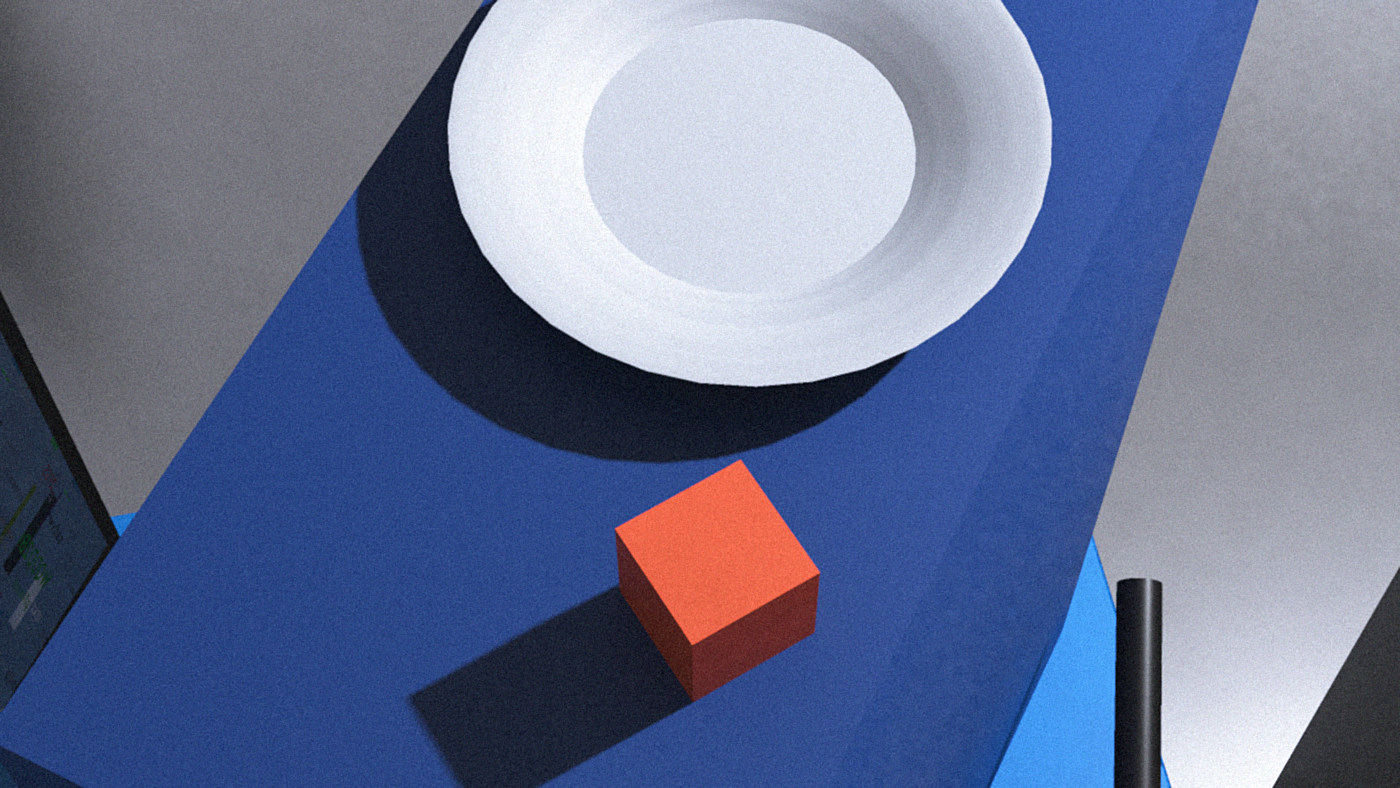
how far away is point (x=1030, y=691) from the camera in this shot
A: 151.5 in
B: 48.2 in
C: 85.5 in
D: 268.5 in
B
i need the depth for the plate at pixel (x=750, y=174)
A: 25.5 in
B: 16.9 in
A
Distance, the cube at pixel (x=717, y=580) to the plate at pixel (x=750, y=174)?
A: 3.0 in
B: 1.7 in
C: 1.0 in
D: 5.4 in
D
Point (x=220, y=553) further away than point (x=1256, y=334)?
A: No
B: Yes
A
Estimate depth: the cube at pixel (x=717, y=580).
A: 22.0 in
B: 12.8 in
A
